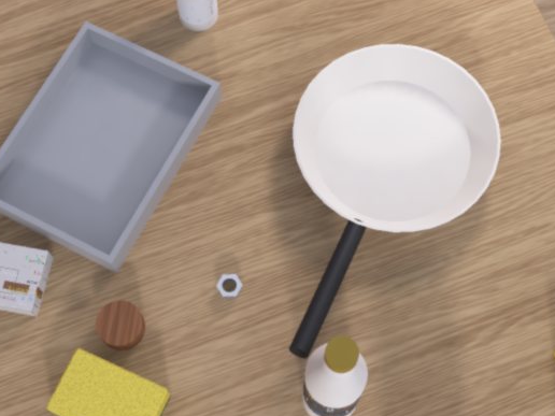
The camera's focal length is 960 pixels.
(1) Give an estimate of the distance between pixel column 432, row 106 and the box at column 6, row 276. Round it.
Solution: Approximately 54 cm
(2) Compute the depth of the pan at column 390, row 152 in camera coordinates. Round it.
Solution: Approximately 115 cm
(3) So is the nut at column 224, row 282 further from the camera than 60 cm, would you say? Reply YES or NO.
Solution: YES
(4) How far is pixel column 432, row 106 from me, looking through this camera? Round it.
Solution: Approximately 117 cm
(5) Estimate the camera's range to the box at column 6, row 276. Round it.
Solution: Approximately 107 cm
